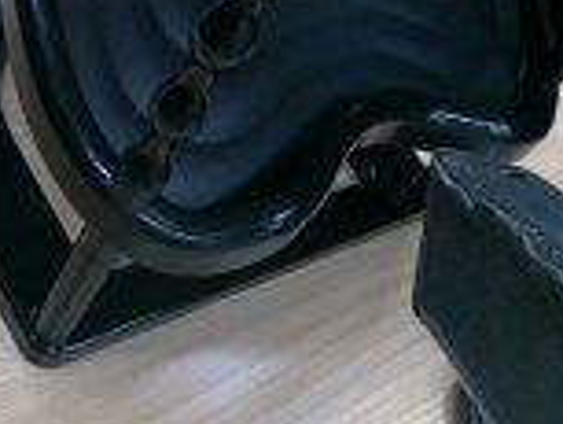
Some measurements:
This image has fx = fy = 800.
- What distance is there between the black stand near 252,12 and the surface at 292,35?
- Approx. 0.136 m.
- Let me know the depth of the black stand near 252,12.
- Approx. 0.188 m.
- Checking: how far is the surface at 292,35 from my camera right now?
- Approx. 0.321 m.
- How far back from the lens is the surface at 531,363?
- Approx. 0.093 m.
- Looking at this photo, would you say the surface at 115,145 is nearer to the camera than the surface at 539,278? (yes/no)
- No.
- I'm trying to figure out how much farther back the surface at 358,212 is than the surface at 318,71. Any idea?
- Approx. 0.121 m.
